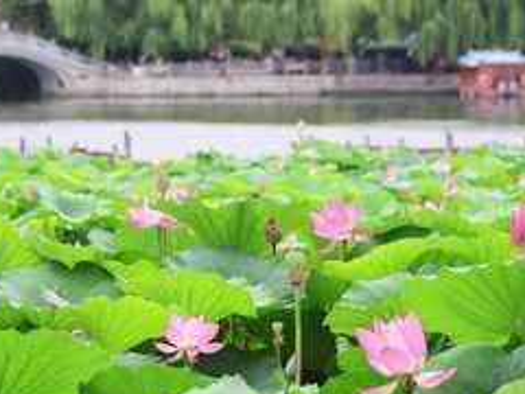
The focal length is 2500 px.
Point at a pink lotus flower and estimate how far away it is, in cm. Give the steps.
Pixel: (399, 355)
Opposite edges: (357, 329), (436, 386)
Size in pixels = sqrt((436 - 357)^2 + (386 - 329)^2) = 97 px
Actual size ≈ 18.9 cm
Depth = focal length * actual size / size in pixels = 2500 * 18.9 / 97 = 487.1 cm
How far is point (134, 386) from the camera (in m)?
5.675
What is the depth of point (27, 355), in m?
5.675
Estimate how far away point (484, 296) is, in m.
6.033
